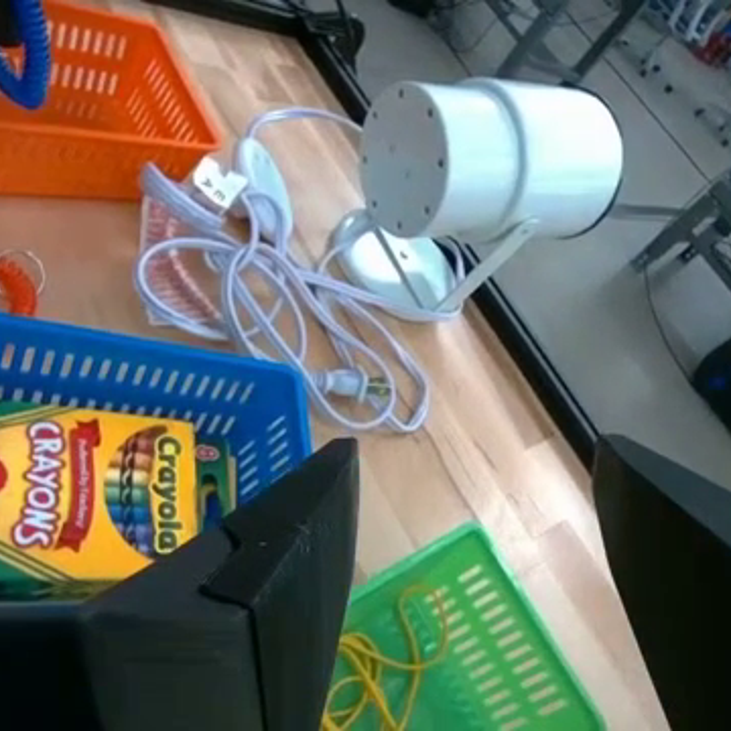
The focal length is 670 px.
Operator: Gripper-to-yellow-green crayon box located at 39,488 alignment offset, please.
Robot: 153 mm left; 71 mm down
